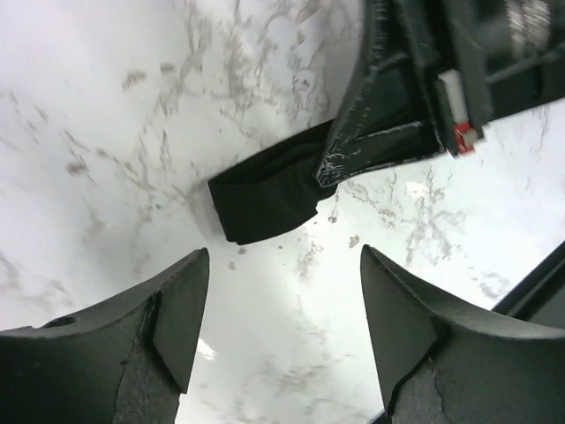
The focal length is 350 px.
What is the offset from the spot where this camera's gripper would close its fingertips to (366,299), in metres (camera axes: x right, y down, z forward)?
(0.033, 0.016, -0.011)

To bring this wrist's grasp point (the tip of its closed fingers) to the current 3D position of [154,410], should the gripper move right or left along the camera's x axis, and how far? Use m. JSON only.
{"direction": "left", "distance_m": 0.033}

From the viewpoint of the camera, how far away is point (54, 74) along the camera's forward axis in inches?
7.53

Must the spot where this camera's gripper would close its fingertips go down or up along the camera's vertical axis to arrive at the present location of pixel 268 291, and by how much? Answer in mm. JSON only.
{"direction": "down", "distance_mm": 36}

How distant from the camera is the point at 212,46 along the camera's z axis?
0.716 feet

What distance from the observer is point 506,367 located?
0.169 feet

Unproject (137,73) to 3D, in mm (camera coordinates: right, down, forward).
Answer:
(-90, -83, 205)

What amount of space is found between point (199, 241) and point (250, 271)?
0.04m

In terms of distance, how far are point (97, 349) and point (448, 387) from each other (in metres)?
0.07

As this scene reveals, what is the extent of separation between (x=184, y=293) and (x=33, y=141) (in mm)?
148

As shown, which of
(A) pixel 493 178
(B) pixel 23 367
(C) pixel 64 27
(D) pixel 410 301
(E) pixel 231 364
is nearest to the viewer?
(B) pixel 23 367

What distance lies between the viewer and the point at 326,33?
9.57 inches

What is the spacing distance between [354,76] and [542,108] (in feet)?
0.76

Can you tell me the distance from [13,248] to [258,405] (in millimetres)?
186

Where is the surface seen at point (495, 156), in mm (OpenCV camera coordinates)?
(185, -50, 305)

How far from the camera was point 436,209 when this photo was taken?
0.943 feet

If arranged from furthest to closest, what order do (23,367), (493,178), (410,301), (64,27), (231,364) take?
(493,178) → (231,364) → (64,27) → (410,301) → (23,367)

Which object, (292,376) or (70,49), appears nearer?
(70,49)

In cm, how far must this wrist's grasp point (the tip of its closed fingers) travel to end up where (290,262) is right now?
10.0

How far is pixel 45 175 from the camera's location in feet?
0.64

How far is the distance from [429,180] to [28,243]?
0.921 ft

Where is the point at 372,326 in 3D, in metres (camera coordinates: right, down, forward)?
(0.032, 0.042, 0.128)

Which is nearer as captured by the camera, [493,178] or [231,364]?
[231,364]

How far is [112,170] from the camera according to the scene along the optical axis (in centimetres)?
20.5

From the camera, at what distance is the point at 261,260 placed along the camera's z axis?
0.788ft

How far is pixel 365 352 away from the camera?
275mm

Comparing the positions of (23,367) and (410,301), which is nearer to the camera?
(23,367)
